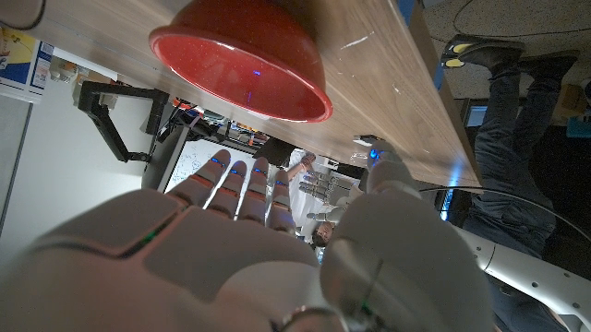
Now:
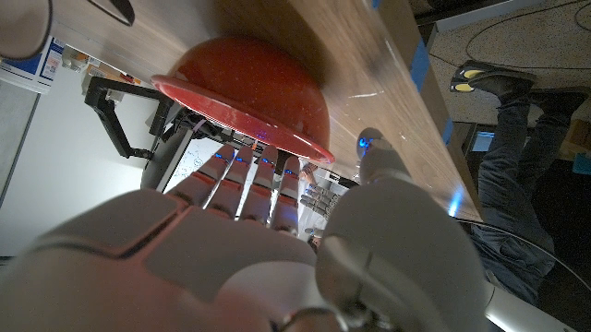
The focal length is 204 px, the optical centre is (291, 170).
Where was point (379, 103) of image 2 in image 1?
[370, 49]
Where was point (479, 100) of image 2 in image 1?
[470, 74]
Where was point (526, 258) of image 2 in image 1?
[528, 223]
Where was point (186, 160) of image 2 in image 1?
[184, 163]
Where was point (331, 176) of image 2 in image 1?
[329, 163]
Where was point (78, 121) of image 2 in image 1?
[72, 134]
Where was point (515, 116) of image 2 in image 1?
[507, 86]
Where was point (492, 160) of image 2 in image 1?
[487, 131]
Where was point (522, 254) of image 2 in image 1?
[523, 220]
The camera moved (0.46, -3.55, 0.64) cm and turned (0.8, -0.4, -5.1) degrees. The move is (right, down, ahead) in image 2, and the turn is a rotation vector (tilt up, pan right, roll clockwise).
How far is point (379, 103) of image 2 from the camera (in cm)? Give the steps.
Match in image 1: (370, 49)
Lens distortion: small, but non-square pixels can throw off triangulation
Depth by eye: about 17.0 cm
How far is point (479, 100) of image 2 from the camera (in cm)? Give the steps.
Match in image 1: (470, 74)
Lens distortion: small, but non-square pixels can throw off triangulation
Depth by eye: about 150.4 cm
